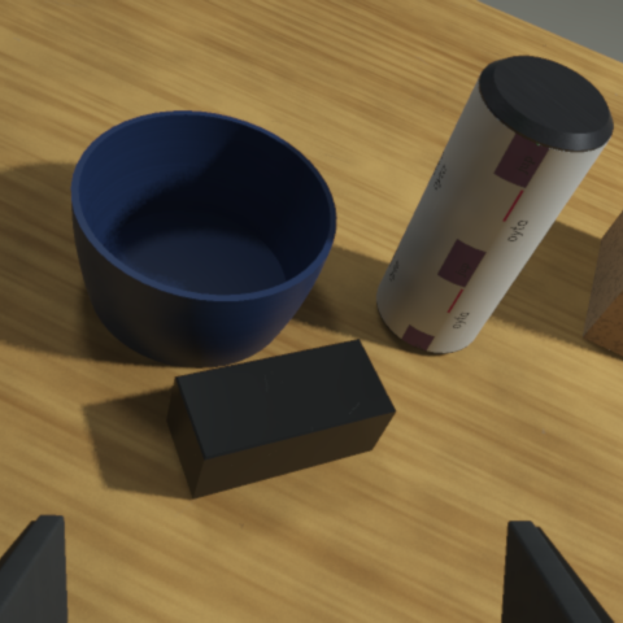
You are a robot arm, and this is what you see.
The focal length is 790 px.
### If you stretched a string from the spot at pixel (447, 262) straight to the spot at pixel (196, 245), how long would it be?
About 123 mm.

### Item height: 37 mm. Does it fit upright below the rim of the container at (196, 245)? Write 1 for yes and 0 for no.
1

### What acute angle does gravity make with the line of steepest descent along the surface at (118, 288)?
About 4°.

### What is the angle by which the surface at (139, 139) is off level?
About 87°.

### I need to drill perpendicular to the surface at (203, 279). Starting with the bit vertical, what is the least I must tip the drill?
About 0°.

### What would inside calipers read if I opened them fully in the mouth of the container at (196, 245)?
About 104 mm.

